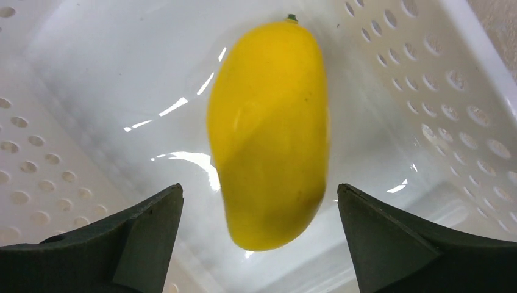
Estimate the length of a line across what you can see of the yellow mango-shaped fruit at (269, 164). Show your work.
Real size ≈ 11.1 cm
Opposite edges: (262, 25), (274, 248)
Size in the image = sqrt((274 - 262)^2 + (248 - 25)^2) = 223 px
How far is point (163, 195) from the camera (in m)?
0.128
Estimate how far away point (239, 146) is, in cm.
12.0
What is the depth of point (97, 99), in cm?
17.5
